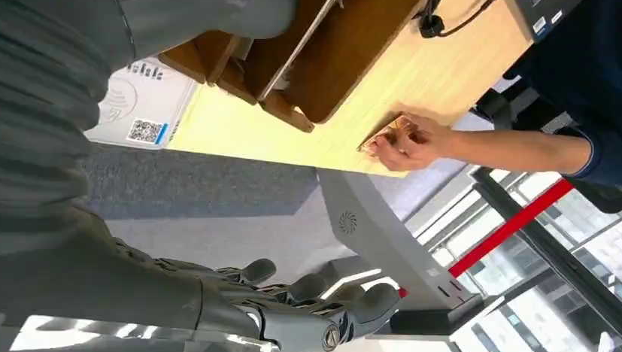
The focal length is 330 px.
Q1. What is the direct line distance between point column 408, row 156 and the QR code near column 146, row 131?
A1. 35.7 cm

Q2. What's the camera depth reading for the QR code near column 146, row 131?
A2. 25.5 cm

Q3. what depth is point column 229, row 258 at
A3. 235.4 cm

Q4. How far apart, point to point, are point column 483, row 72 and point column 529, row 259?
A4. 335.5 cm

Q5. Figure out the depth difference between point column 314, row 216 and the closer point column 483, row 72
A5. 198.5 cm

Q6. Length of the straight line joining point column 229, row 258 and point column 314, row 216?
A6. 69.2 cm

